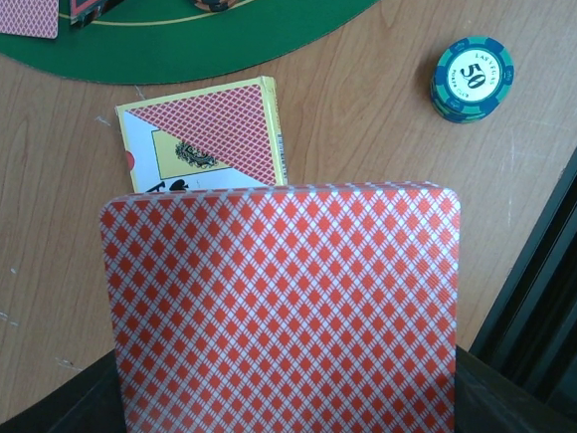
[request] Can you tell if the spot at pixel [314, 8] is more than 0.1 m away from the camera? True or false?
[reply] true
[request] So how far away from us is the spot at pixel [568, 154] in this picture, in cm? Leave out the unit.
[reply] 22
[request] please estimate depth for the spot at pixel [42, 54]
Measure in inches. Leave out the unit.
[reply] 10
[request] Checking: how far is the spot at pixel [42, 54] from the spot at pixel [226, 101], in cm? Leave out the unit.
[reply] 13
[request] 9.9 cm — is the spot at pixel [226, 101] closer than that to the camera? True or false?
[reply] false
